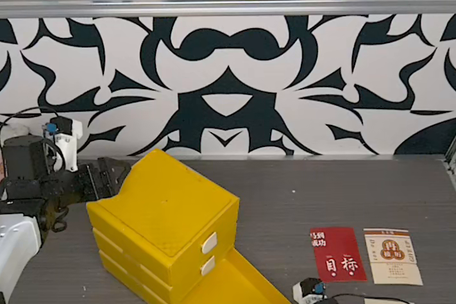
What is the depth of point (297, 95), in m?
1.137
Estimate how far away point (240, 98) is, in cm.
113.6
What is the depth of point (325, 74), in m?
1.096
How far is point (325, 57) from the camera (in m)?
1.059
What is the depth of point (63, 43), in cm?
102.6
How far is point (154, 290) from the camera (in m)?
0.903
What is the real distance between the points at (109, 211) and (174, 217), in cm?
11.4
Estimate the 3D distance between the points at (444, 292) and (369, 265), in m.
0.156
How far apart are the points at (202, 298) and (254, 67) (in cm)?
51.6
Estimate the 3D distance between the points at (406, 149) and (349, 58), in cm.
31.9
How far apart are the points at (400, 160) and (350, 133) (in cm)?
16.4
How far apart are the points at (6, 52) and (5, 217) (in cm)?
53.9
